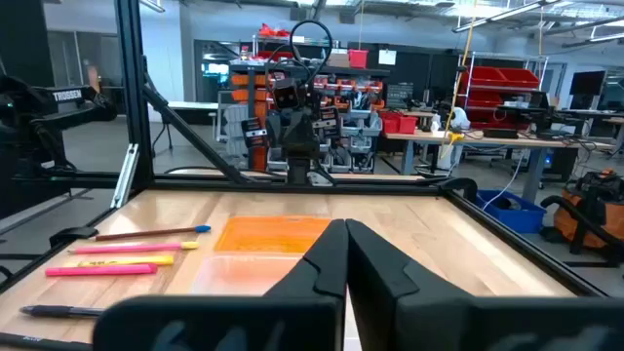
1. If this image is rotated 90 degrees clockwise, would the black pen at pixel (37,311) end up above or below the gripper?
Above
2. If the photo is rotated 180 degrees, on which side of the black pen at pixel (37,311) does the pink pen at pixel (146,268) appear, right or left?
Left
